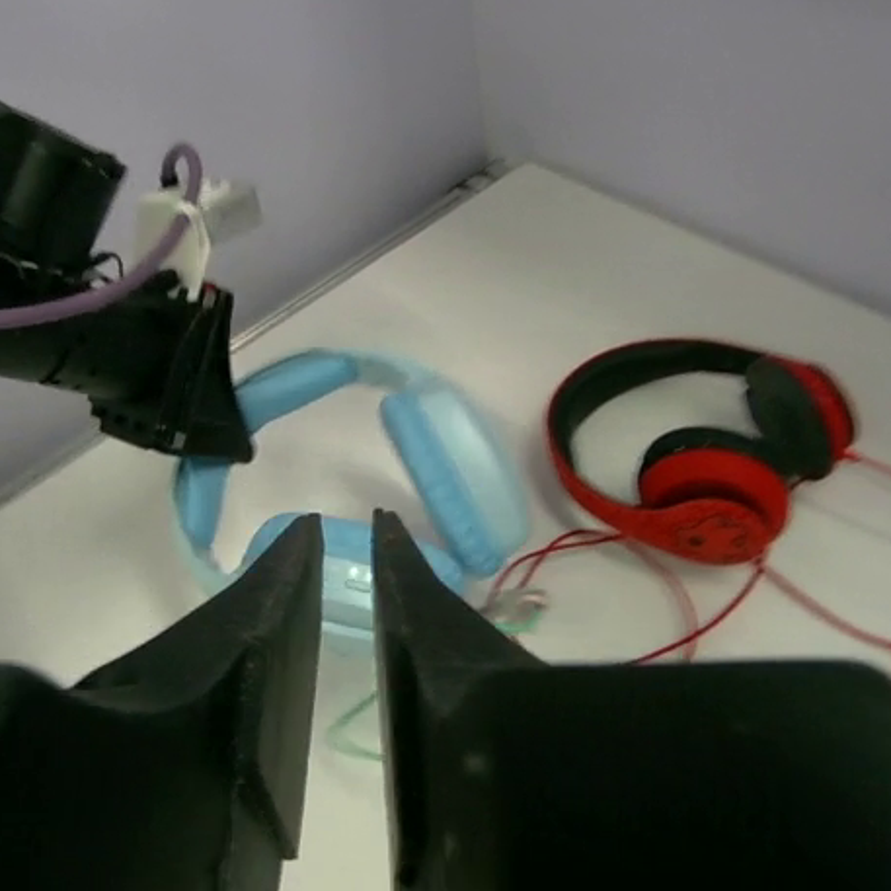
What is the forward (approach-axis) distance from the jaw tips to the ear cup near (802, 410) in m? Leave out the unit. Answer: 0.230
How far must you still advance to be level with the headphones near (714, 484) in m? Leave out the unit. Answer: 0.178
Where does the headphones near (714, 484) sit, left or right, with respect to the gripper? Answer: right
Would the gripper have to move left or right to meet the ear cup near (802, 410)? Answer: right
